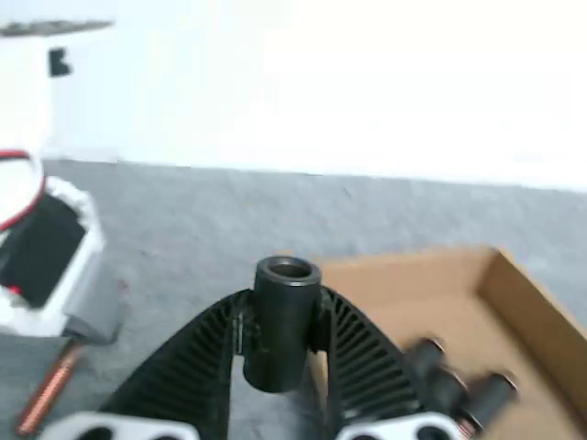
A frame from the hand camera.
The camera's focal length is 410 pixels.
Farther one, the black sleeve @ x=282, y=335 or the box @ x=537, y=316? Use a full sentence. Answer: Of the black sleeve @ x=282, y=335 and the box @ x=537, y=316, the camera is farther from the box.
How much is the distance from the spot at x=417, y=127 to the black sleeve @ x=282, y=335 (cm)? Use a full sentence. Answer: The vector from the spot at x=417, y=127 to the black sleeve @ x=282, y=335 has a length of 36.7 centimeters.
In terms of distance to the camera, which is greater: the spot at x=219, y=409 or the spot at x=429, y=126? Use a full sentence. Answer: Between the spot at x=219, y=409 and the spot at x=429, y=126, the more distant from the lens is the spot at x=429, y=126.
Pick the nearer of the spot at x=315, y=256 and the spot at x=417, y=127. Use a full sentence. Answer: Between the spot at x=315, y=256 and the spot at x=417, y=127, the one that comes first in depth is the spot at x=315, y=256.
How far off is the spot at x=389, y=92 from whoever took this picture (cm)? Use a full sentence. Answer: From the viewpoint of this photo, the spot at x=389, y=92 is 41.5 centimeters away.
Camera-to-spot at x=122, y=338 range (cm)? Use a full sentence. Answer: The distance from the camera to the spot at x=122, y=338 is 25.5 centimeters.
